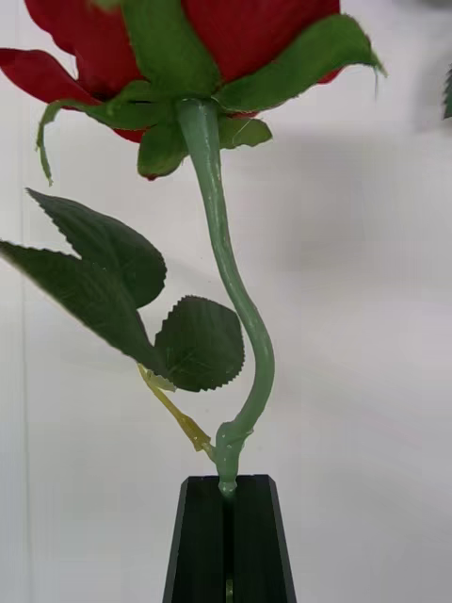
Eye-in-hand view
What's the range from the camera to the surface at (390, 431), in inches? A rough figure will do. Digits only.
7

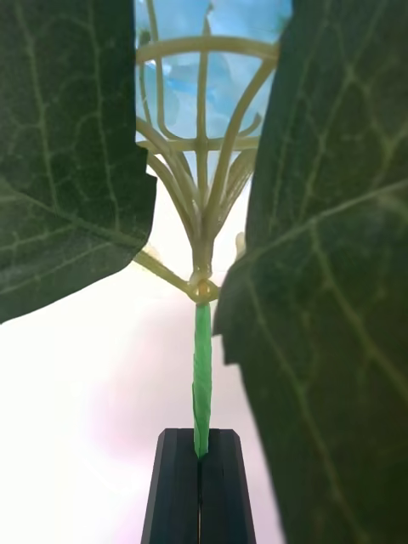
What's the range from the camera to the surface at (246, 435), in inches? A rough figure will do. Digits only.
10

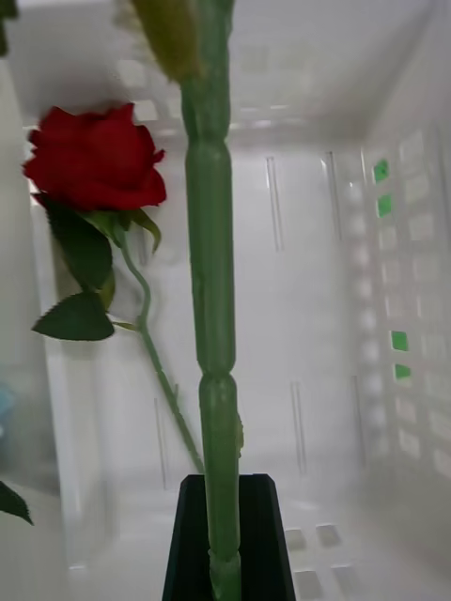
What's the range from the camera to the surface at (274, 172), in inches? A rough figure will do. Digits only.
11

